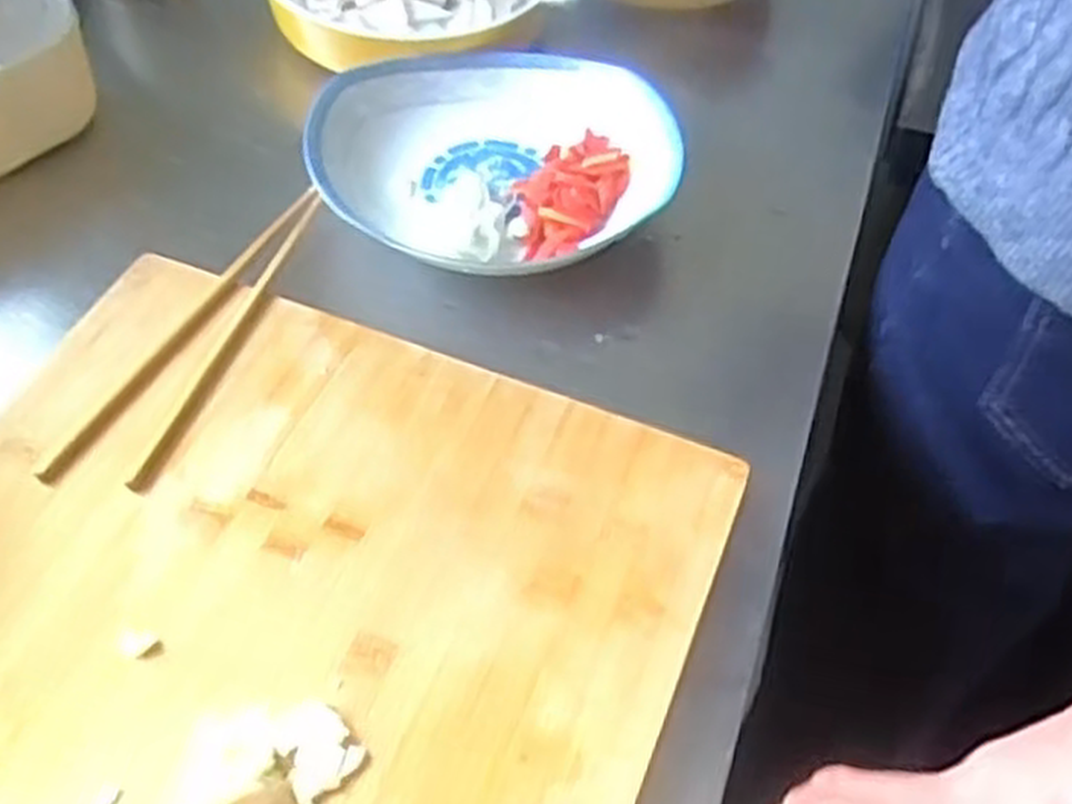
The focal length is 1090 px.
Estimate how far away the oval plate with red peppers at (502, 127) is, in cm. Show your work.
Opposite edges: (301, 158), (685, 158)
Physical size ≈ 23.8 cm
Apparent size = 685 - 301 = 384 px
Depth = focal length × physical size / apparent size = 1090 × 23.8 / 384 = 67.6 cm
